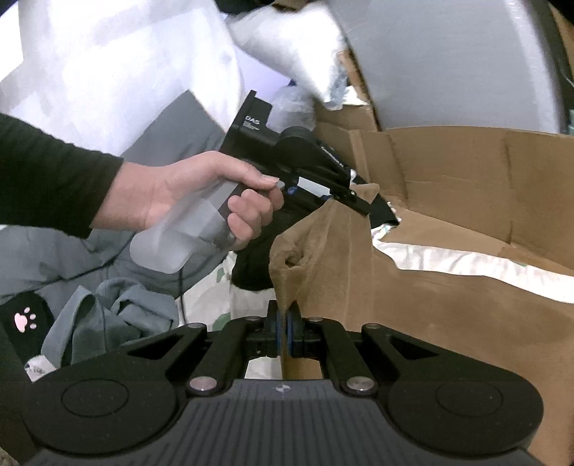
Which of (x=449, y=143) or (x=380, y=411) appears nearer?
(x=380, y=411)

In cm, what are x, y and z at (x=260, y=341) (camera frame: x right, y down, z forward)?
(-1.0, 3.5, 9.3)

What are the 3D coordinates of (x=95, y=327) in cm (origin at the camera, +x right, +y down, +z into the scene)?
(-42.2, 17.7, 44.9)

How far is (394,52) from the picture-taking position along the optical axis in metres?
0.41

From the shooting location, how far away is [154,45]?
591mm

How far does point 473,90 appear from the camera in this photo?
1.053 ft

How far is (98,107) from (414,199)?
0.96m

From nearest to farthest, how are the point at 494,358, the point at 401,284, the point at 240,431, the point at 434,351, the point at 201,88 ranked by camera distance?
the point at 240,431
the point at 434,351
the point at 494,358
the point at 401,284
the point at 201,88

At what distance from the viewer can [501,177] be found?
340mm

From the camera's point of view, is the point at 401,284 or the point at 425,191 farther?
the point at 425,191

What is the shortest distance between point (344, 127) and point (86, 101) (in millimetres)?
813

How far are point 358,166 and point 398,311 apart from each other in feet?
1.59

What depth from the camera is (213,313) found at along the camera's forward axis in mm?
537

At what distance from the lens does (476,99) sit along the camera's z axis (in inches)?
12.88

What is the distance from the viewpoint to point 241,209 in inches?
9.80

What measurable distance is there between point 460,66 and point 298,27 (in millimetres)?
429

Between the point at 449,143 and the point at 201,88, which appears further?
the point at 201,88

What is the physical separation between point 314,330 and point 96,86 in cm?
93.6

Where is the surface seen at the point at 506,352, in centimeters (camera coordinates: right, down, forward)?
(26.5, 12.9, 22.2)

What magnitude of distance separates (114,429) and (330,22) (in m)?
0.78

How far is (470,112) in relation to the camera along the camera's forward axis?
1.163ft

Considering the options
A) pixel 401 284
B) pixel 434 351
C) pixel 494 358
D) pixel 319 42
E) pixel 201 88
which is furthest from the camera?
pixel 201 88

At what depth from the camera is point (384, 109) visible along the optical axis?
1.882ft
